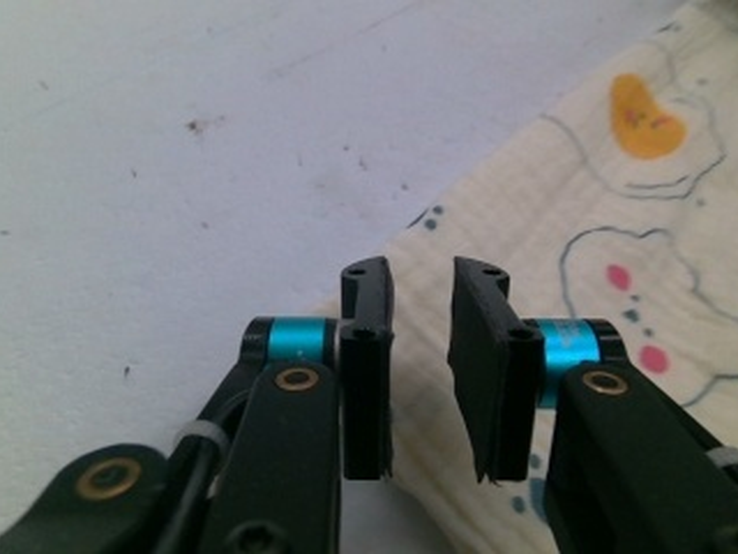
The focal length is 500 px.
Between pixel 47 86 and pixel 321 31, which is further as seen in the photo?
pixel 321 31

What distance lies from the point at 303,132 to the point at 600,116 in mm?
106

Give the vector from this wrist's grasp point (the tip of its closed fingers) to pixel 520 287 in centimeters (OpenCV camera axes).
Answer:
(2.9, -0.5, 1.6)

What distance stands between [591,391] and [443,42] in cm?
18.9

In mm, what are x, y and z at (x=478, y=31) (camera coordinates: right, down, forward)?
(49, -110, 223)

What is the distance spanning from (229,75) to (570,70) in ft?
0.466

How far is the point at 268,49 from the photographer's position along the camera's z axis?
0.201 m

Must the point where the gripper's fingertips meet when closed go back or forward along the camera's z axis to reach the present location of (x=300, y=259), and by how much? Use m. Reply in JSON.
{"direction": "forward", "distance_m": 0.032}

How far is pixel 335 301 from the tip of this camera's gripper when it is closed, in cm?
2.8

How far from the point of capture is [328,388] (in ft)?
0.221

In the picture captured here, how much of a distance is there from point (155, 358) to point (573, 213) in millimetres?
128

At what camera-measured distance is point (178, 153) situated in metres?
0.164

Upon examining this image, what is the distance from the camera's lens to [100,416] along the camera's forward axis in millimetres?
116

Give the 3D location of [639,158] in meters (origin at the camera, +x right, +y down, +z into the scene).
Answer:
(0.095, -0.042, 0.174)

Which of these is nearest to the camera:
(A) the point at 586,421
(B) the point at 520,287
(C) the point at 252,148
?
(A) the point at 586,421

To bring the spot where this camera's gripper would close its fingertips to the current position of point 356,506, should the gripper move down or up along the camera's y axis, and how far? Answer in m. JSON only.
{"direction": "down", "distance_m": 0.042}

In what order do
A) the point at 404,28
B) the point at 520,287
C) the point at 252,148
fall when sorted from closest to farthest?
the point at 520,287 → the point at 252,148 → the point at 404,28

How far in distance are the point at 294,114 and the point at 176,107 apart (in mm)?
41

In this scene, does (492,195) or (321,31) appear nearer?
(492,195)

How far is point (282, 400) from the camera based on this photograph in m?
0.065

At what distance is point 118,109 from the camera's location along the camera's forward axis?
0.173 metres

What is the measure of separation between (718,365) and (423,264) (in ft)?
0.284

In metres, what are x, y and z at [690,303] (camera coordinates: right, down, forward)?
(0.093, 0.008, 0.143)

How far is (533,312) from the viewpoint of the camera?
12.3 cm

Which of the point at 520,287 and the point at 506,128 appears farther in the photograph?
the point at 506,128

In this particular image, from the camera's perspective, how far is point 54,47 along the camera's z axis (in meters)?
0.190

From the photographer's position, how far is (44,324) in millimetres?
127
